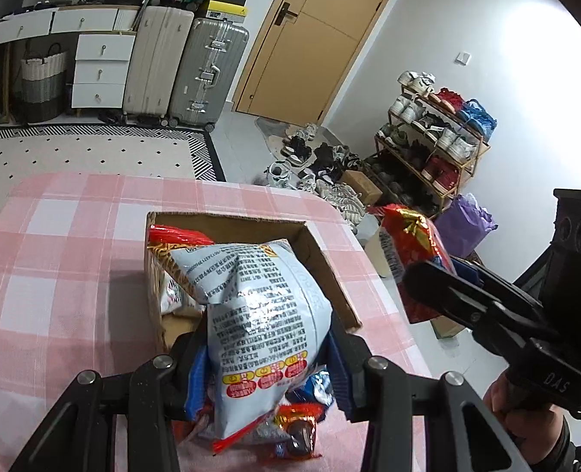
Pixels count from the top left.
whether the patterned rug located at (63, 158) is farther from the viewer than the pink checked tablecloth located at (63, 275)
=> Yes
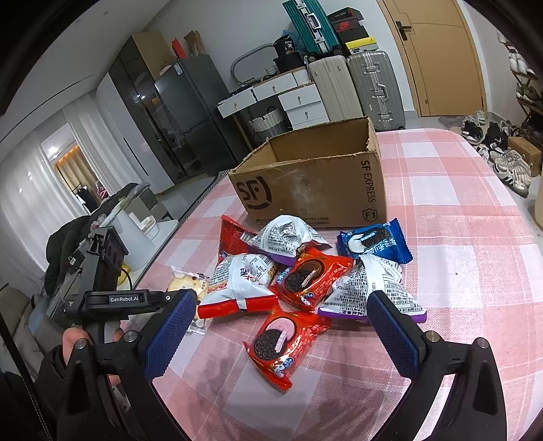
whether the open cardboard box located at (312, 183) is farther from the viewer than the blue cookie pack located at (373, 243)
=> Yes
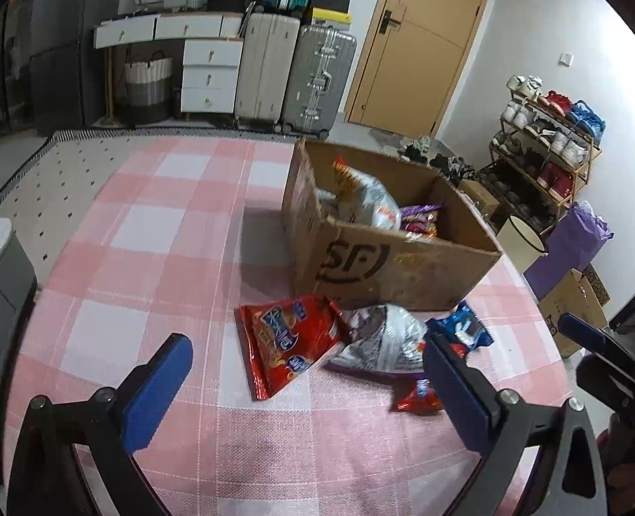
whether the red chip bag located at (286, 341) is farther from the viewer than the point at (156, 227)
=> No
